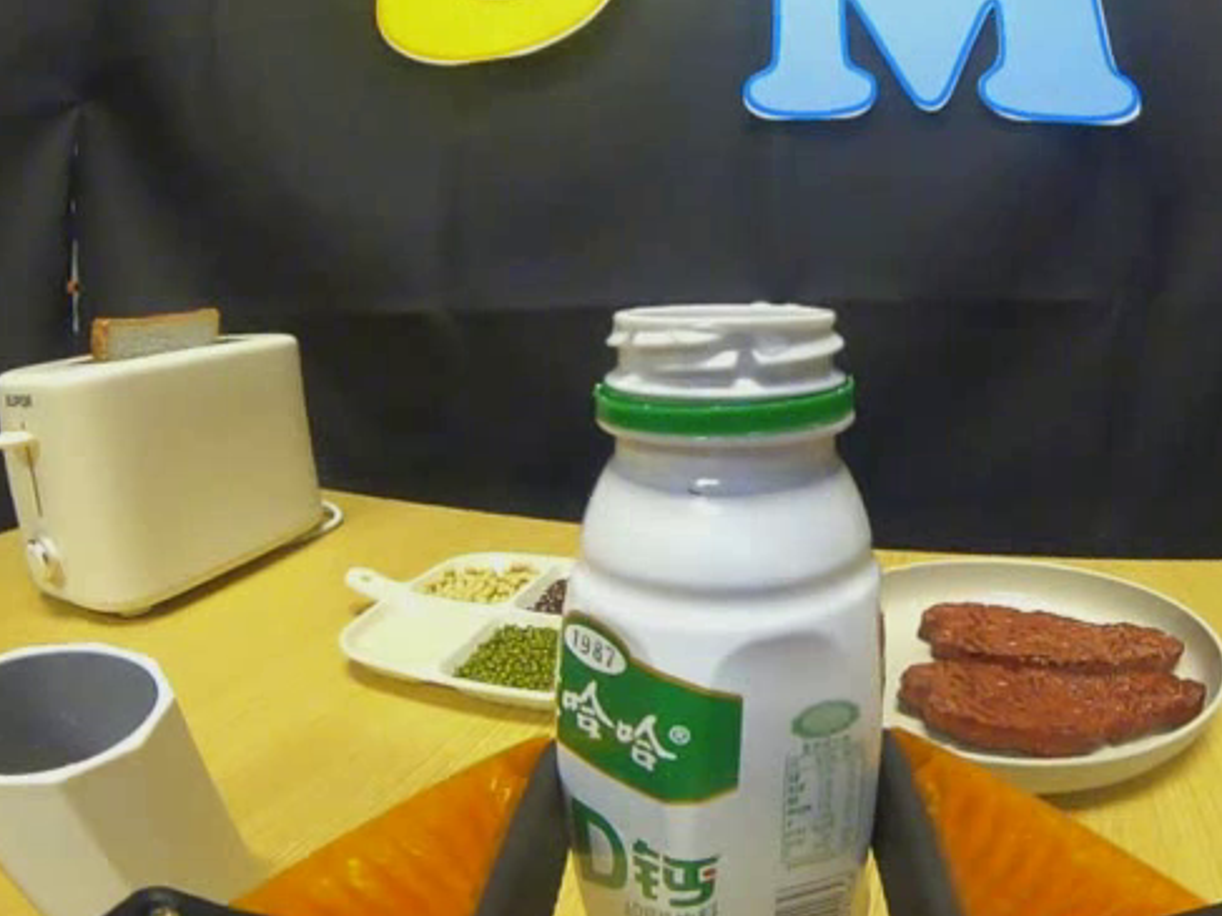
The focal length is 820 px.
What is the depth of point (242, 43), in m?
0.775
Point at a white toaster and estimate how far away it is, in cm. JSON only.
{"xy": [156, 470], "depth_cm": 43.7}
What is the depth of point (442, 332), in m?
0.788
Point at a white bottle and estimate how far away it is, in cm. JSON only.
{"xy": [718, 691], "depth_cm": 10.2}
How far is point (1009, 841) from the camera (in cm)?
10.1
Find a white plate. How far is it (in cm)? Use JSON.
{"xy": [1112, 746], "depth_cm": 25.7}
